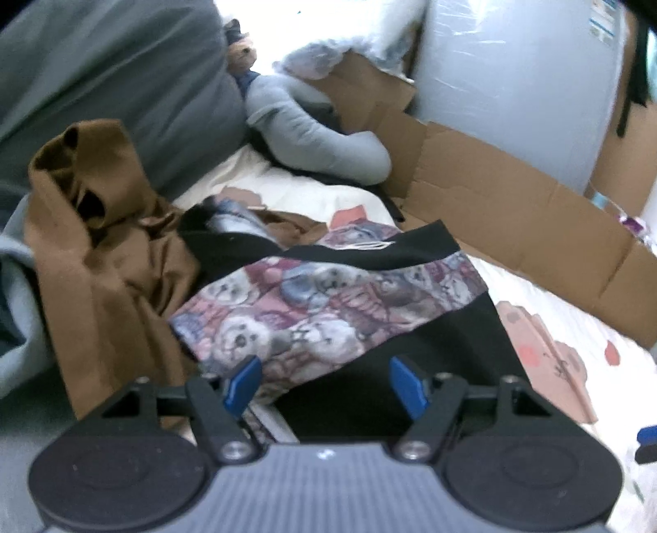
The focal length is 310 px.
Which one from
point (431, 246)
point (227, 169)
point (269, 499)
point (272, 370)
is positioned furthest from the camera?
point (227, 169)

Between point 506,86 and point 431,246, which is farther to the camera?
point 506,86

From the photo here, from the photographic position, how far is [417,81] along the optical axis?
51.5 cm

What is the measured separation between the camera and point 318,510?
0.040 m

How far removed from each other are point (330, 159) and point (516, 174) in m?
0.381

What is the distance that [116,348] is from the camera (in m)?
0.163

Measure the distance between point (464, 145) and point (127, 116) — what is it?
1.969 ft

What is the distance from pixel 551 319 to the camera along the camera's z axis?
43.6cm

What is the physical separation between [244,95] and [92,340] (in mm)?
471

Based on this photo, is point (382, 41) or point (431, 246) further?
point (382, 41)

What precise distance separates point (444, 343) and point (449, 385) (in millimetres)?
128

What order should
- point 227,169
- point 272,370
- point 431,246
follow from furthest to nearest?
point 227,169 > point 431,246 > point 272,370

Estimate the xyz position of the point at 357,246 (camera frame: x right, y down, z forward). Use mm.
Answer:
(26, -34, 270)

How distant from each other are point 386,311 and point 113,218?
25.8 centimetres

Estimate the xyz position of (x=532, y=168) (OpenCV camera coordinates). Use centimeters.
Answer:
(41.1, -23.5, 47.2)

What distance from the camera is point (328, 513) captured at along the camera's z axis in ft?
0.130

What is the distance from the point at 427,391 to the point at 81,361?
0.639ft

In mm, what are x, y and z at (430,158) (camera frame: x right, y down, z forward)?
(220, -274, 583)

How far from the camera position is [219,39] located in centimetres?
35.0

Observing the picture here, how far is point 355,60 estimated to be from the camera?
504mm

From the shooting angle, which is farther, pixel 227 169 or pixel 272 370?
pixel 227 169

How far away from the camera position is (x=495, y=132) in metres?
0.499

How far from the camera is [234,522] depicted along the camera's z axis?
3.6 cm
